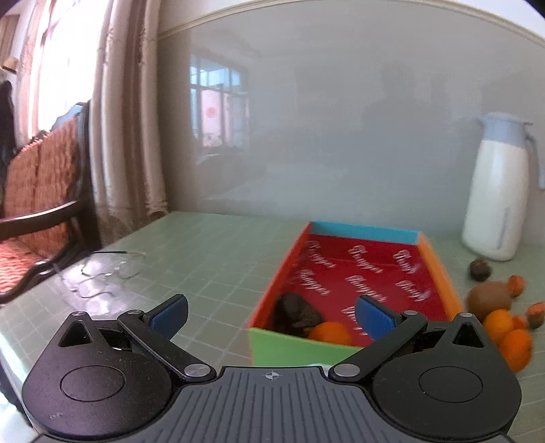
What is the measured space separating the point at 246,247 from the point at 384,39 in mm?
518

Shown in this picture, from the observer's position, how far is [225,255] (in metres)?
0.403

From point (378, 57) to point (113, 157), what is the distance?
66.5 cm

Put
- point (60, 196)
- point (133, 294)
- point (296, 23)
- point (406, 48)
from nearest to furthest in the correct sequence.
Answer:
point (133, 294) < point (406, 48) < point (296, 23) < point (60, 196)

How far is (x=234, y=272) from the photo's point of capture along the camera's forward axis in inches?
13.85

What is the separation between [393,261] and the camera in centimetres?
34.8

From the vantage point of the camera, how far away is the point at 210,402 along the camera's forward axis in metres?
0.048

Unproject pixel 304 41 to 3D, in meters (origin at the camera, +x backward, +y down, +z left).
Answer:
(-0.438, -0.428, -0.070)

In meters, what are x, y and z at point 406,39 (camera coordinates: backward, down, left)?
(-0.358, -0.414, -0.282)

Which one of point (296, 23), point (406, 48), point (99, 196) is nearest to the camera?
point (406, 48)

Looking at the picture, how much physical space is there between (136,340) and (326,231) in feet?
1.066

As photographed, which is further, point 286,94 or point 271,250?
point 286,94

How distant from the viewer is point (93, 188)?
568 millimetres

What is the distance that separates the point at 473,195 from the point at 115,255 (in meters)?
0.664

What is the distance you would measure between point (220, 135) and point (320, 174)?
0.260 m

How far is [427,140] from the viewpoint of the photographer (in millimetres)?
427

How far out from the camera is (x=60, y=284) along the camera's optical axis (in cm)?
29.4

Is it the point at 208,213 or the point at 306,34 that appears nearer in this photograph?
the point at 306,34

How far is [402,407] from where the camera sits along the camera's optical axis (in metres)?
0.043

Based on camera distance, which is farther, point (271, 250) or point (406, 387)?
point (271, 250)

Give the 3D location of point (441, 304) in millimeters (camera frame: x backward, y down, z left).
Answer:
(-208, 68, -168)

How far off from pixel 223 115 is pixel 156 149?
20.4cm

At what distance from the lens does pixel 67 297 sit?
0.875 ft
